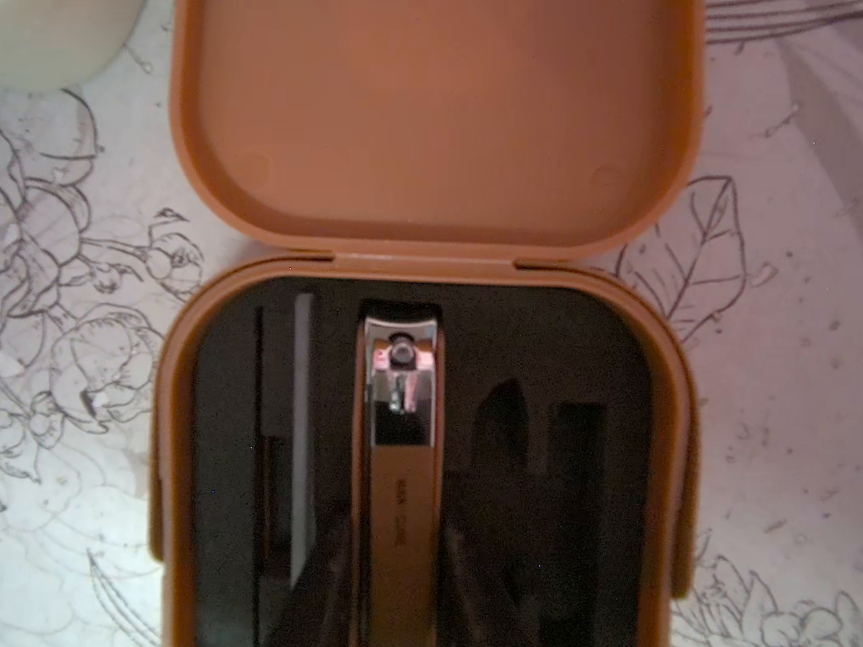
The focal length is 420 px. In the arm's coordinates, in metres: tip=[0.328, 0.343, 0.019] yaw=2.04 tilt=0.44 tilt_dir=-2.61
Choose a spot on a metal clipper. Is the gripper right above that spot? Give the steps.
Metal clipper: pixel (400, 445)
Where the gripper would land: (402, 530)
Offset right in the image: about -0.001 m
Offset up in the image: about 0.023 m
Image right, in the arm's axes = (cos(yaw), sin(yaw)) = (cos(2.04), sin(2.04)) = (-0.452, 0.892)
Image up, in the arm's axes = (-sin(yaw), cos(yaw)) = (-0.892, -0.452)
Move = offset right * image right + offset up * image up = -0.001 * (-0.452, 0.892) + 0.023 * (-0.892, -0.452) = (-0.020, -0.011) m
New position = tip + move = (0.328, 0.343) + (-0.020, -0.011) = (0.308, 0.332) m
Length of the move = sqrt((-0.020)^2 + (-0.011)^2) = 0.023 m
Lined up (within 0.02 m)? 0.023 >= 0.02, so no
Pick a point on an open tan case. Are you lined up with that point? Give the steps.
Open tan case: pixel (173, 477)
Where the gripper would land: (402, 530)
Offset right in the image: about -0.050 m
Offset up in the image: about 0.013 m
Image right, in the arm's axes = (cos(yaw), sin(yaw)) = (cos(2.04), sin(2.04)) = (-0.452, 0.892)
Image up, in the arm's axes = (-sin(yaw), cos(yaw)) = (-0.892, -0.452)
Move = offset right * image right + offset up * image up = -0.050 * (-0.452, 0.892) + 0.013 * (-0.892, -0.452) = (0.011, -0.050) m
New position = tip + move = (0.328, 0.343) + (0.011, -0.050) = (0.339, 0.293) m
Length of the move = sqrt(0.011^2 + (-0.050)^2) = 0.051 m
Lined up (within 0.02 m)? 0.051 >= 0.02, so no
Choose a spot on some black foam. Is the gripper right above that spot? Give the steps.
Black foam: pixel (555, 343)
Where the gripper would land: (402, 530)
Offset right in the image: about 0.033 m
Offset up in the image: about 0.041 m
Image right, in the arm's axes = (cos(yaw), sin(yaw)) = (cos(2.04), sin(2.04)) = (-0.452, 0.892)
Image up, in the arm's axes = (-sin(yaw), cos(yaw)) = (-0.892, -0.452)
Move = offset right * image right + offset up * image up = 0.033 * (-0.452, 0.892) + 0.041 * (-0.892, -0.452) = (-0.051, 0.011) m
New position = tip + move = (0.328, 0.343) + (-0.051, 0.011) = (0.277, 0.354) m
Length of the move = sqrt((-0.051)^2 + 0.011^2) = 0.052 m
Lined up (within 0.02 m)? 0.052 >= 0.02, so no
